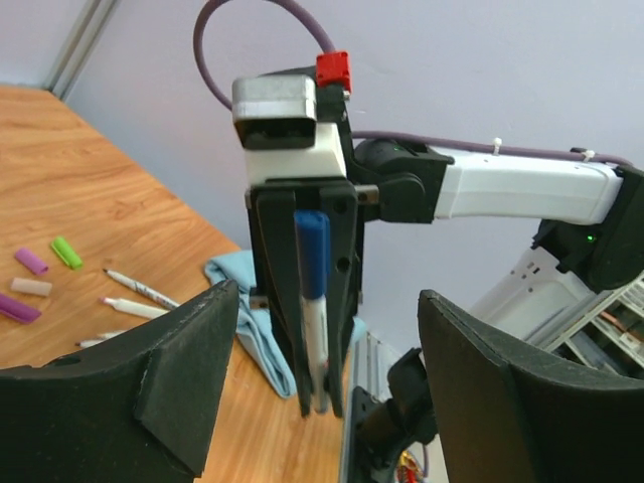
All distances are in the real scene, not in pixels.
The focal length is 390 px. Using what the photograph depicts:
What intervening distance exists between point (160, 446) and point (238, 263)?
1.773 feet

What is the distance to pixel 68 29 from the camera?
26.65 inches

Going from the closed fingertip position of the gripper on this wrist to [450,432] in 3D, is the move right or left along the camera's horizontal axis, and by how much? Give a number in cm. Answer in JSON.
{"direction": "right", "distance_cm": 3.4}

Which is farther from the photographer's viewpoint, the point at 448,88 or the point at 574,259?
the point at 448,88

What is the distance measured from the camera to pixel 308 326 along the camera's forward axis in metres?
0.180

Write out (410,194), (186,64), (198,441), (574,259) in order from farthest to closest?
(186,64) > (574,259) > (410,194) > (198,441)

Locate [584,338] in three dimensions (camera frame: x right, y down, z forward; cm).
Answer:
(251.4, 91.9, 381.8)

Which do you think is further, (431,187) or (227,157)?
(227,157)

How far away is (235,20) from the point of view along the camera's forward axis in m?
0.680

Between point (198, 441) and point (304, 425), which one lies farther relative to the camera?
point (304, 425)

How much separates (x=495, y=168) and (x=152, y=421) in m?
0.319

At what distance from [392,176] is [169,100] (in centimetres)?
59.0

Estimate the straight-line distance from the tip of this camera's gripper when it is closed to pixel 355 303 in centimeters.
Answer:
12.4

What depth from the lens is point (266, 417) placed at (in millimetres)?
450

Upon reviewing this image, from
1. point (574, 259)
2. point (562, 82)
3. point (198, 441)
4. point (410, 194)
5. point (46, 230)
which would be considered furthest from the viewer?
point (562, 82)

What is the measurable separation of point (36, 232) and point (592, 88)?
832 millimetres

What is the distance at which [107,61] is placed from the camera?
718 millimetres

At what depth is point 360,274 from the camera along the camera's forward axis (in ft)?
0.886

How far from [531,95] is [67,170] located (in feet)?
2.427

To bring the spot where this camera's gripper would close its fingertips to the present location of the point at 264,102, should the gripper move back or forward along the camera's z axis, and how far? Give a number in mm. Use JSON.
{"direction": "forward", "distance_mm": 42}

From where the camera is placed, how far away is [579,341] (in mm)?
3824

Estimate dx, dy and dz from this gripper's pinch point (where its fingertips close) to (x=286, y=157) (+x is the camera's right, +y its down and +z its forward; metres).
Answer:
(-0.023, -0.069, 0.078)

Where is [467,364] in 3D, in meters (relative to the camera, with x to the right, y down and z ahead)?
(0.034, 0.029, 0.095)

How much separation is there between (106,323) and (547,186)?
0.445 metres

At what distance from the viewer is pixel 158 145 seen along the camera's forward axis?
753 mm

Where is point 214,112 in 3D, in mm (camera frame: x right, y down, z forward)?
(-211, -247, 727)

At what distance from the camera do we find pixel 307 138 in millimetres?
215
